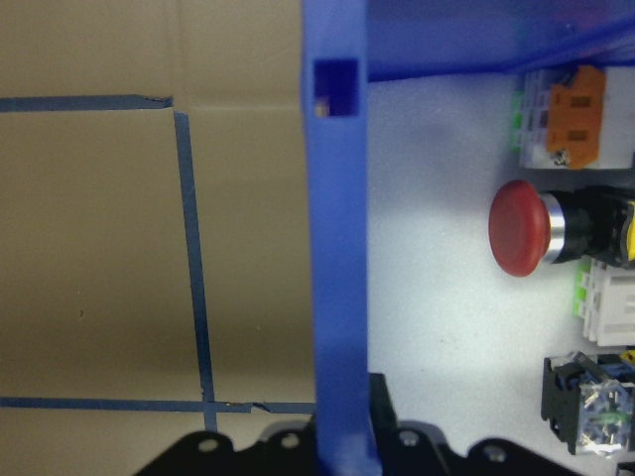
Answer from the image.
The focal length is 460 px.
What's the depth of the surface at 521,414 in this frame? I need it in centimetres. Depth: 31.2cm.
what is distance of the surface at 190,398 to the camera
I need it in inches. Around 14.9in.
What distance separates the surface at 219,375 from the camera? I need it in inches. The depth is 14.6in.
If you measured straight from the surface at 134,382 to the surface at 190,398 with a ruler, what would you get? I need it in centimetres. It's about 4.8cm.
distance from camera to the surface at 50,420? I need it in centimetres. 39.1cm from the camera.
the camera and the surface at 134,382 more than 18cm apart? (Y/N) Y.
